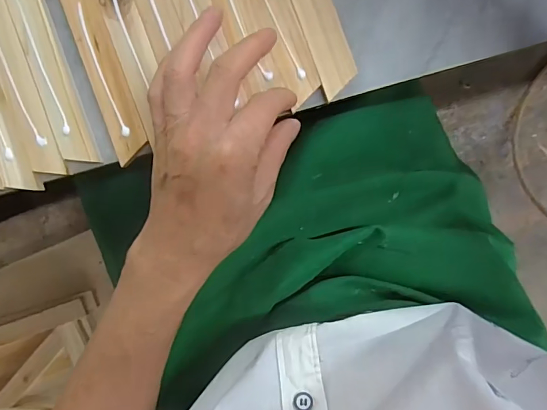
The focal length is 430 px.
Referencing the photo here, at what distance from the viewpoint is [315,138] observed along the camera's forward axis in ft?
1.24

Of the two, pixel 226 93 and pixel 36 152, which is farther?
pixel 36 152

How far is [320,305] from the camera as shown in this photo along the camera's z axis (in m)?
0.38

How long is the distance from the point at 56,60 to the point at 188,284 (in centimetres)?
19.1

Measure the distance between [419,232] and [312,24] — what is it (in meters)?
0.20

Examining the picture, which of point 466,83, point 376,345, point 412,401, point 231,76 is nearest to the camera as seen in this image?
point 412,401

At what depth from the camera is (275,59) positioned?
298 mm

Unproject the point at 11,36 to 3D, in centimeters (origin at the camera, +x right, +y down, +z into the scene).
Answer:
(-19.1, -12.3, 30.1)

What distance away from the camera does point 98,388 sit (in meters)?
0.27

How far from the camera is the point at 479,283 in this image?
0.37 metres

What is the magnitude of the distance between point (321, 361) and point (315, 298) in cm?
10.4

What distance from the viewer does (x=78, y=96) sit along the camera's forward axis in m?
0.31

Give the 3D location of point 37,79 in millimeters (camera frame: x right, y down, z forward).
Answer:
(-173, -92, 303)

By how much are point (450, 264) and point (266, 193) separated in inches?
7.58

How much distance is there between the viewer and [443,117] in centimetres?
97.8

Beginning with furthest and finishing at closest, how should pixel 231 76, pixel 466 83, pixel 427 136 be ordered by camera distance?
pixel 466 83 > pixel 427 136 > pixel 231 76

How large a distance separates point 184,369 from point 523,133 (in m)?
0.91

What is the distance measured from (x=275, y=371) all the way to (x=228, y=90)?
0.569 feet

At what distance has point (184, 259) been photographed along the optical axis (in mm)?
249

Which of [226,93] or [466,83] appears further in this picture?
[466,83]

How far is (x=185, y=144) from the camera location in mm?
241

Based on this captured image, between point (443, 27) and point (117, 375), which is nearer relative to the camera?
point (117, 375)

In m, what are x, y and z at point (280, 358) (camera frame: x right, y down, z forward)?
(0.004, 0.097, 0.274)
